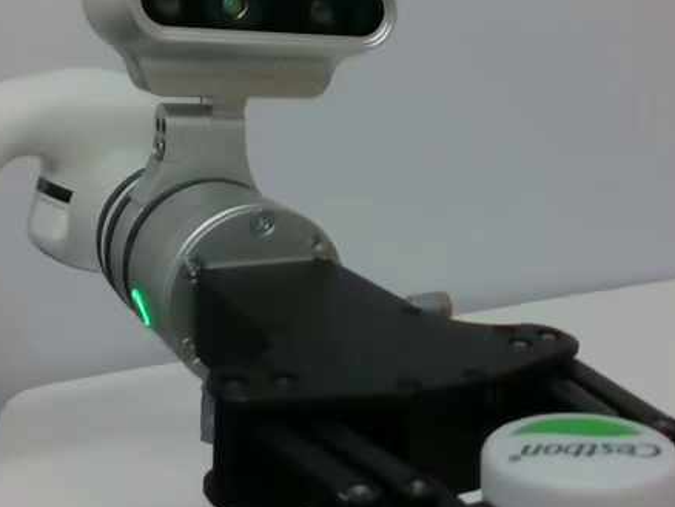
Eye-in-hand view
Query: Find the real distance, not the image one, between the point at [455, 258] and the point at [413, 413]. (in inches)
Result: 23.5
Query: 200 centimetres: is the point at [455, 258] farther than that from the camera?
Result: No.
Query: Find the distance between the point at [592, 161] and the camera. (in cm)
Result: 76.0
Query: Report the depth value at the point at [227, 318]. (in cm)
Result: 23.5
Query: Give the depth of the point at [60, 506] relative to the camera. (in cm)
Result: 57.3
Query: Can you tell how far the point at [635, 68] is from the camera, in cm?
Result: 73.8
